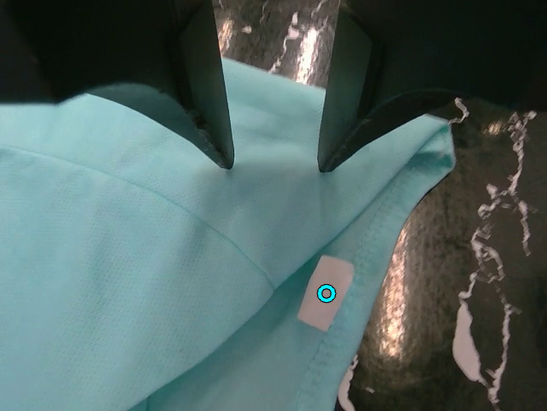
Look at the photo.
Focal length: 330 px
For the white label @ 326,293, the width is 1.4 cm.
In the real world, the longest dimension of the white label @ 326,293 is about 2.9 cm.
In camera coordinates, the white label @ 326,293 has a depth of 13.3 cm.
